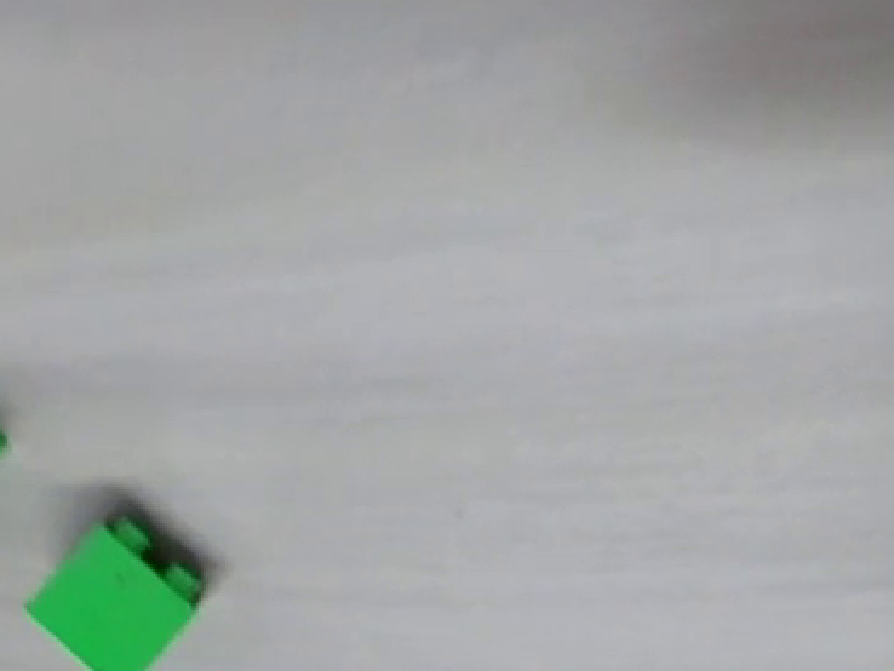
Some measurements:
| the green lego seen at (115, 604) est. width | 3.0cm. |
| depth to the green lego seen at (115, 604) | 22.3cm. |
